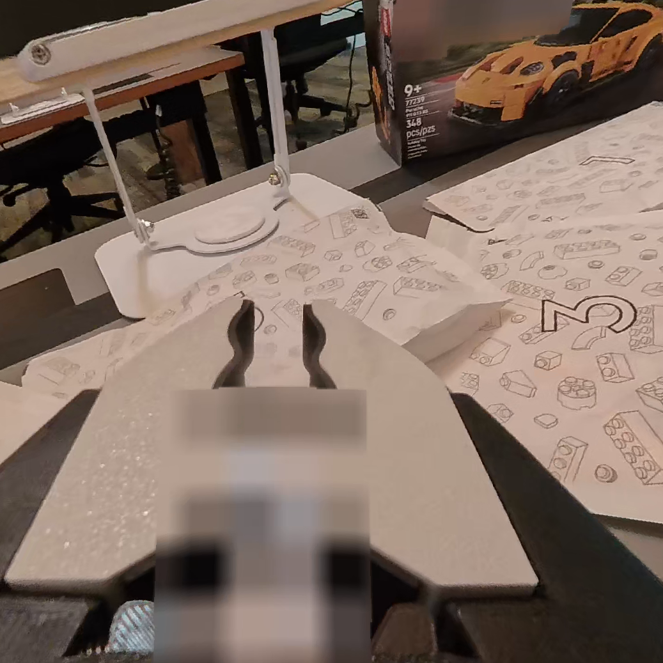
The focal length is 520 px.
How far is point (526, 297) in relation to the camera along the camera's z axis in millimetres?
282

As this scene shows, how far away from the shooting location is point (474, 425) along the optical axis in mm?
90

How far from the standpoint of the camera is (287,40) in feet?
5.405

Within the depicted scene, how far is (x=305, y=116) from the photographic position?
3311 millimetres

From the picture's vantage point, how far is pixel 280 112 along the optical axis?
43.0cm

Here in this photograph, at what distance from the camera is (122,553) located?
0.062 meters

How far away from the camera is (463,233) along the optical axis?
13.78 inches

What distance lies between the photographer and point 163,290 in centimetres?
37.6
